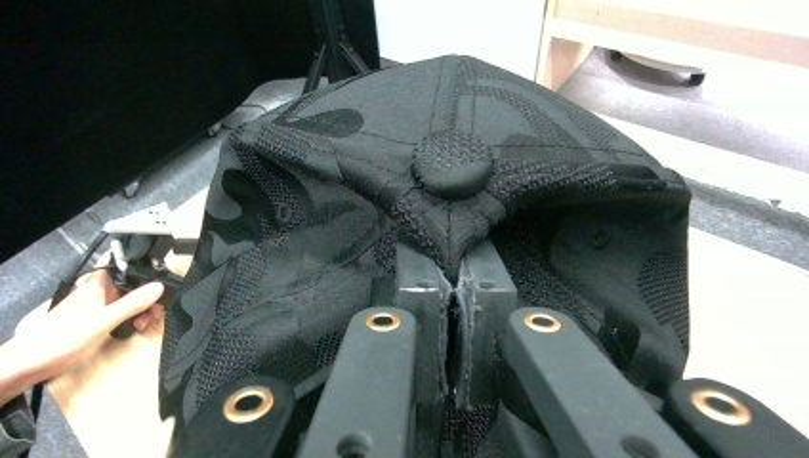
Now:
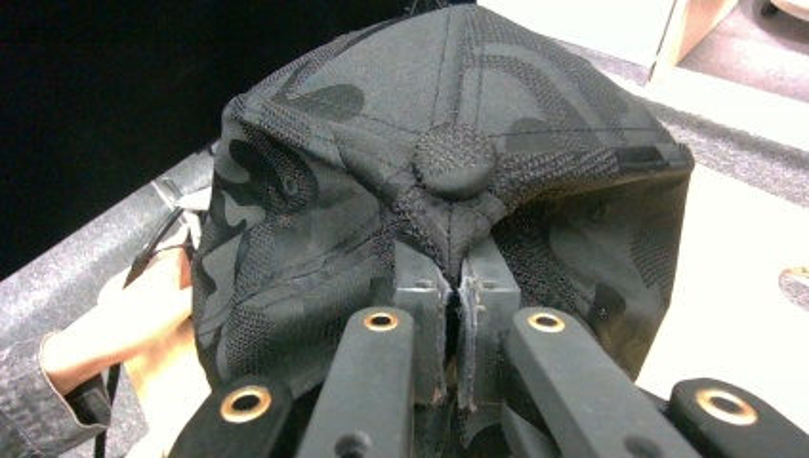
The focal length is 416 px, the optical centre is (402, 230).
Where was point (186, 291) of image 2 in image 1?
[111, 306]
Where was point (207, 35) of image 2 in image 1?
[116, 80]
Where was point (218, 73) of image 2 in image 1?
[130, 116]
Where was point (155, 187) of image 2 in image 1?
[63, 235]
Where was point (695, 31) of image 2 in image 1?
[561, 71]
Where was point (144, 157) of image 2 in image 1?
[49, 203]
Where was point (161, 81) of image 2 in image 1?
[67, 125]
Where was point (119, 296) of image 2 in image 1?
[42, 320]
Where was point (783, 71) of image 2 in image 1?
[629, 103]
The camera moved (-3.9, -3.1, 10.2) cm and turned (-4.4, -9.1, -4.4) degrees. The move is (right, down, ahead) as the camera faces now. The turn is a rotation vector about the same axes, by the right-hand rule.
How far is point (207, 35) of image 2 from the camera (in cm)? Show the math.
In image 1: (116, 80)
Lens distortion: small
Corrected for the turn = (116, 80) rotated by (4.4, 9.1, 4.4) degrees = (210, 40)
Disparity in y = 40 - 35 = 5 px, too small to triangulate
Depth by eye ≈ 127.2 cm
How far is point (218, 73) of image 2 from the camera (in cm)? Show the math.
In image 1: (130, 116)
Lens distortion: small
Corrected for the turn = (130, 116) rotated by (4.4, 9.1, 4.4) degrees = (221, 75)
Disparity in x = 221 - 218 = 3 px, too small to triangulate
Depth by eye ≈ 136.8 cm
